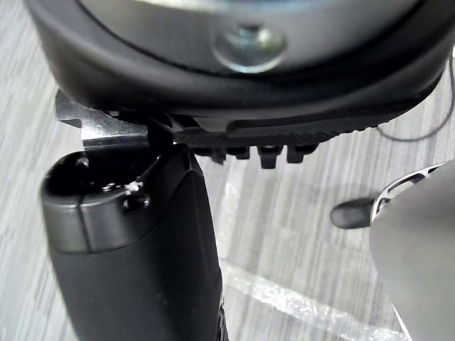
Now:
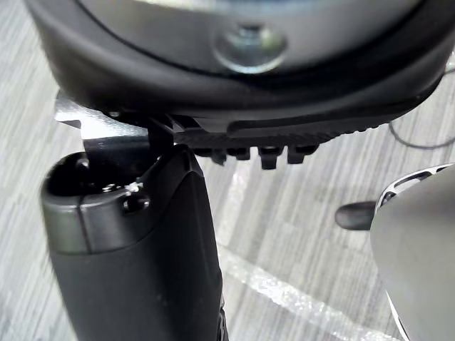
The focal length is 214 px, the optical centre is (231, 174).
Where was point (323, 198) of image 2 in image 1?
[317, 199]
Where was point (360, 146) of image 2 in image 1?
[348, 145]
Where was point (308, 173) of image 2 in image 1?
[300, 176]
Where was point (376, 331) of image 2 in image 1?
[383, 328]
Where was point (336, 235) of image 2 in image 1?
[334, 235]
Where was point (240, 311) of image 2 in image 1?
[246, 323]
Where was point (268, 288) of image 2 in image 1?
[271, 297]
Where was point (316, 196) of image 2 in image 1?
[310, 198]
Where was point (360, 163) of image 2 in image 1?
[349, 161]
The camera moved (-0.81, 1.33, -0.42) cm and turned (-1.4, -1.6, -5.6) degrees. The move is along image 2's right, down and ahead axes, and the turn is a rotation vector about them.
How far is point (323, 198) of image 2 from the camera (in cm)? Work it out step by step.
Same point in image 1: (317, 199)
Lens distortion: small
Corrected for the turn = (317, 199) rotated by (1.4, 1.6, 5.6) degrees = (321, 203)
Shift in y = 203 − 198 = 5 px, too small to triangulate
Depth by eye ≈ 59.1 cm
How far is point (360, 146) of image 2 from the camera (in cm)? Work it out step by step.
Same point in image 1: (348, 145)
Lens distortion: small
Corrected for the turn = (348, 145) rotated by (1.4, 1.6, 5.6) degrees = (359, 151)
Shift in y = 151 − 146 = 5 px, too small to triangulate
Depth by eye ≈ 59.0 cm
